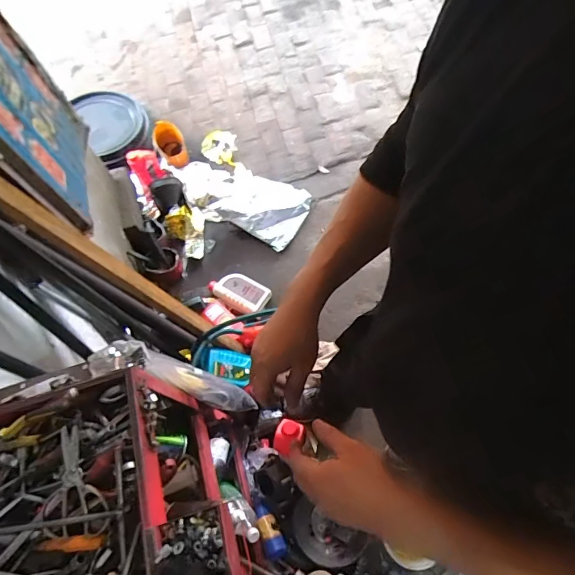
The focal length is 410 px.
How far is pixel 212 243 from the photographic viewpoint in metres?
1.77

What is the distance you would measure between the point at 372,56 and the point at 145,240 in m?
1.53

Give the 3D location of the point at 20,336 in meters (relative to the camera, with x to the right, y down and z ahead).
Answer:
(-0.660, 0.125, 1.034)

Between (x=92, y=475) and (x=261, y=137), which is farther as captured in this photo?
(x=261, y=137)

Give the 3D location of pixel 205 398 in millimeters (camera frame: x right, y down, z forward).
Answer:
(-199, 272, 992)

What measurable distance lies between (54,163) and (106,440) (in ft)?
2.76

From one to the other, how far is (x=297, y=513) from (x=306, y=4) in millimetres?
2675

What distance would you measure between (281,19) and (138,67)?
34.77 inches

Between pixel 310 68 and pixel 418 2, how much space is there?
2.402 ft

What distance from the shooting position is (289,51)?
7.586 ft

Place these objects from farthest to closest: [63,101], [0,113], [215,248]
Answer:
1. [215,248]
2. [63,101]
3. [0,113]

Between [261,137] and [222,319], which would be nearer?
[222,319]

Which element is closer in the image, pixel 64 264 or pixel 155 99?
pixel 64 264

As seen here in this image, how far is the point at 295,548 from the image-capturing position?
119.4cm

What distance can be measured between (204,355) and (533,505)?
1.09 metres

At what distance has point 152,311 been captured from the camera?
4.206 feet

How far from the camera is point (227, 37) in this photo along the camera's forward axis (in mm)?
2441

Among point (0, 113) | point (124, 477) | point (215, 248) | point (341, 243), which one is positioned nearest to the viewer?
point (341, 243)

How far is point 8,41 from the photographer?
1.18m

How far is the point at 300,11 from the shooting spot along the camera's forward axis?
2459mm

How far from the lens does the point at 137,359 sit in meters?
0.78

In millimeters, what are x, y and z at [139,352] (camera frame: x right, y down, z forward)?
(-282, 127, 788)

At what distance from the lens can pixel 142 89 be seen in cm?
232.7
